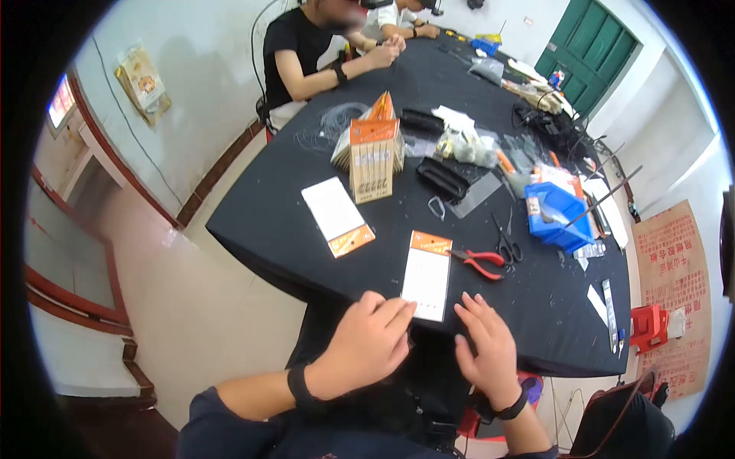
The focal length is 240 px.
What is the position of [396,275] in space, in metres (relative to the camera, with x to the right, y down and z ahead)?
(0.024, 0.048, 0.360)

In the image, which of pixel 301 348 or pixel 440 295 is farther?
pixel 301 348

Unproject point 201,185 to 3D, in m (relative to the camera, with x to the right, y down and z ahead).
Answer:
(-0.974, -0.319, 0.974)

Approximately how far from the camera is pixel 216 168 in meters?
1.028

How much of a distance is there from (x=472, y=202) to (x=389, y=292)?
25.2 centimetres

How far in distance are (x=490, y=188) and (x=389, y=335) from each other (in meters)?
0.387

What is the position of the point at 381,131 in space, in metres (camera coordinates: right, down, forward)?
(0.001, -0.168, 0.322)

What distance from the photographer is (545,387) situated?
97.4cm

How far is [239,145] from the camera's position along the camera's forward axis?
3.689 ft

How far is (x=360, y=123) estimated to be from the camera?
30.7 centimetres

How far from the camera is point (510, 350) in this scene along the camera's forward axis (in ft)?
0.916

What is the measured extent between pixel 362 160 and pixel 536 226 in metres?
0.364

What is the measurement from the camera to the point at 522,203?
47.7cm

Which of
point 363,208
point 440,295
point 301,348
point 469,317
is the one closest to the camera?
point 469,317

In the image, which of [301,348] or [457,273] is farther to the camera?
[301,348]

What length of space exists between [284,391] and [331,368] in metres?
0.072

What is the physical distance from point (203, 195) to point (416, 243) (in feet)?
4.003

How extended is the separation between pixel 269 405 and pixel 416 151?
52.6cm

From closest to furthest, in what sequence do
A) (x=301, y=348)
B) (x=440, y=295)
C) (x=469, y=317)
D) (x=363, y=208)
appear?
(x=469, y=317)
(x=440, y=295)
(x=363, y=208)
(x=301, y=348)

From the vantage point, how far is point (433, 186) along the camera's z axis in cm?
44.3

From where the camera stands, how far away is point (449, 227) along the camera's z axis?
41.8cm

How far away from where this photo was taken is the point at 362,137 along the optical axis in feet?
1.046
